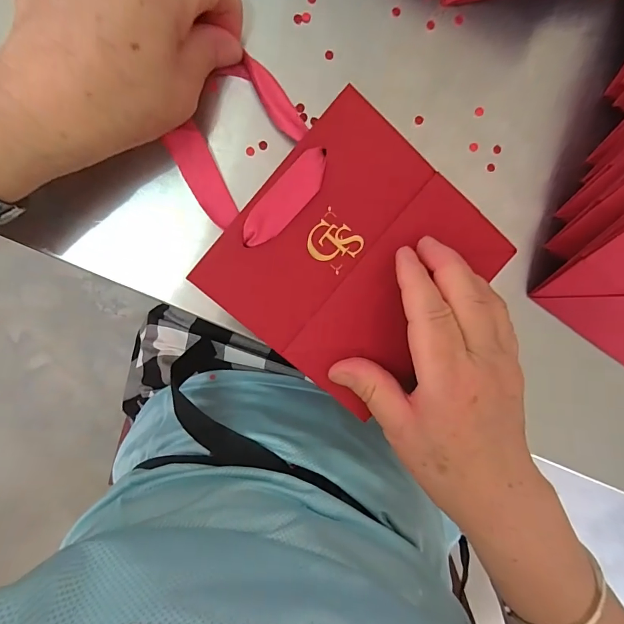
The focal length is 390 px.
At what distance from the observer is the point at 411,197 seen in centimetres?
22.9

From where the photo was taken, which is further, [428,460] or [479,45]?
[479,45]

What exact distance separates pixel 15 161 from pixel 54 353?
1.007m

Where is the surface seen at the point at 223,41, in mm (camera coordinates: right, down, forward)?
(-46, -138, 195)

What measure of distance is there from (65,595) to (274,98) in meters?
0.253

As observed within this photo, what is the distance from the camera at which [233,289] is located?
219 millimetres

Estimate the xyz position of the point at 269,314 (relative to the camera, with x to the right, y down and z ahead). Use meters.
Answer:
(-0.026, 0.001, 0.227)

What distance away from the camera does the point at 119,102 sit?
153 mm

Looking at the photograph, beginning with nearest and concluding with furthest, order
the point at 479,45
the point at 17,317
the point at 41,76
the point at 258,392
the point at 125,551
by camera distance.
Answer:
1. the point at 41,76
2. the point at 125,551
3. the point at 479,45
4. the point at 258,392
5. the point at 17,317

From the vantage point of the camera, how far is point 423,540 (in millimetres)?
298

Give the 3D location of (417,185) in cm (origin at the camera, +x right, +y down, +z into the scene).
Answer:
(6.0, -7.3, 22.8)

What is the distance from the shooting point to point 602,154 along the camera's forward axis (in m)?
0.237

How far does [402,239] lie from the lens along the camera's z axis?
0.233 m

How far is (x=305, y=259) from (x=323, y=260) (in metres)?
0.011

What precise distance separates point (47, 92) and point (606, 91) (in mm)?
295

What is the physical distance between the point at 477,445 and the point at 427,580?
0.407 feet

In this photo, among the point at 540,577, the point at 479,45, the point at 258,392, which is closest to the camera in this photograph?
the point at 540,577

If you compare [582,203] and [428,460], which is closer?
[428,460]

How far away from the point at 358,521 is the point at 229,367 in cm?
18.9

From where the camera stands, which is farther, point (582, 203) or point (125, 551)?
point (582, 203)

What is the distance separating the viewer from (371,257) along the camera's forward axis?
232mm

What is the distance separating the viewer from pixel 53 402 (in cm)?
104.0

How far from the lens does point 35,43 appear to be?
5.59 inches
